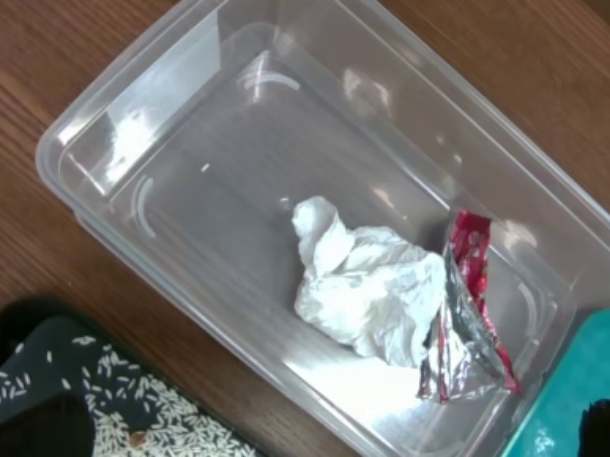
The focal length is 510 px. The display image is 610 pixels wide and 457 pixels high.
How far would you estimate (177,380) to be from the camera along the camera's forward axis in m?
0.321

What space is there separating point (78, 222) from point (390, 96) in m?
0.214

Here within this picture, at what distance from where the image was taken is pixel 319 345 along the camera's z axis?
13.32 inches

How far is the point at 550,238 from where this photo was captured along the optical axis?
1.089ft

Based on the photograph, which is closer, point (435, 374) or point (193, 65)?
point (193, 65)

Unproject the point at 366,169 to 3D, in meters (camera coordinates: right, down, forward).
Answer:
(0.045, -0.042, 0.367)

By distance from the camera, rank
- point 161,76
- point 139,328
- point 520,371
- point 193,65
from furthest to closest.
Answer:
point 520,371, point 139,328, point 193,65, point 161,76

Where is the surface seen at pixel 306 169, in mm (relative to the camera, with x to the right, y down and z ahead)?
(2, -41, 360)

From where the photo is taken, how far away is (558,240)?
1.074ft

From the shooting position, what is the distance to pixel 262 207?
34.9 centimetres

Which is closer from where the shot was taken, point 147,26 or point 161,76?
point 161,76

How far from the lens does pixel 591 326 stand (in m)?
0.370

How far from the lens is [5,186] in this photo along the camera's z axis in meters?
0.327

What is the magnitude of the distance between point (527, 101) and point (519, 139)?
0.152m

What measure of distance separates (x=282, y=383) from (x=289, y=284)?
64 millimetres

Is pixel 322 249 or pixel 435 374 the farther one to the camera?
pixel 435 374

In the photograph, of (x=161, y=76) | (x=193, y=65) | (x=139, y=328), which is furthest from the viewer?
(x=139, y=328)

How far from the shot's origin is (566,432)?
0.356 meters

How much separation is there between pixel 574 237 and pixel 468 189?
7.8 centimetres

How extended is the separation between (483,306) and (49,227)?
0.276 m

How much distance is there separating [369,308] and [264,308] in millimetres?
71

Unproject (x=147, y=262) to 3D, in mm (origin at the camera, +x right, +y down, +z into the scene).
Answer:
(-95, 21, 318)

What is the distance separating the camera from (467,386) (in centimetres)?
33.5
